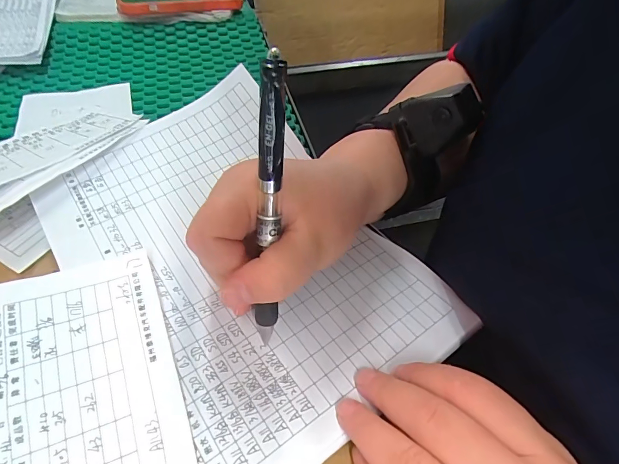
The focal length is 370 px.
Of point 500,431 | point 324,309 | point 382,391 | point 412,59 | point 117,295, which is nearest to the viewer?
point 500,431

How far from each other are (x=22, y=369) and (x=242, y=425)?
0.107 meters

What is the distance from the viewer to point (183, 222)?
24.7 centimetres

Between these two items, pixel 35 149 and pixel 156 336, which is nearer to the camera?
pixel 156 336

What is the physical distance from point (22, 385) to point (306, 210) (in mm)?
155

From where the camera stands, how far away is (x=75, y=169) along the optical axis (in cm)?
25.4

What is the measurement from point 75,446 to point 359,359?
5.49 inches

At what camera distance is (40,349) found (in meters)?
0.169

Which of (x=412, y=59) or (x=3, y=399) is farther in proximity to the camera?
(x=412, y=59)

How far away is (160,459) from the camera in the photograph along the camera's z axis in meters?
0.157

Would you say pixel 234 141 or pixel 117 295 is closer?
pixel 117 295

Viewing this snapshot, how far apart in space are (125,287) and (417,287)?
0.171 meters

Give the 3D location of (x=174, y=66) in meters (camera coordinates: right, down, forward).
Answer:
(-0.159, -0.195, 0.423)

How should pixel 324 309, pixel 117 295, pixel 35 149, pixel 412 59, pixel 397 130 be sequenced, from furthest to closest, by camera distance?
pixel 412 59 → pixel 35 149 → pixel 397 130 → pixel 324 309 → pixel 117 295

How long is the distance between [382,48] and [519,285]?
1.523 m

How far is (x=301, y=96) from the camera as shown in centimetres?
69.2

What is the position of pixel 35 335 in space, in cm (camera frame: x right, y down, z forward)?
(-13.5, 5.1, 17.1)

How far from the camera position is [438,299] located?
0.746 feet

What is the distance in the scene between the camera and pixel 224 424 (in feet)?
0.561

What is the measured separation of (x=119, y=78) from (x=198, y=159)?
0.685 feet

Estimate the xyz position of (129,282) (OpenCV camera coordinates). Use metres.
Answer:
(-0.100, 0.028, 0.196)

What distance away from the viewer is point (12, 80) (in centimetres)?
38.0

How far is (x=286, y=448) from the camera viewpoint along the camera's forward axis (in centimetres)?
16.7
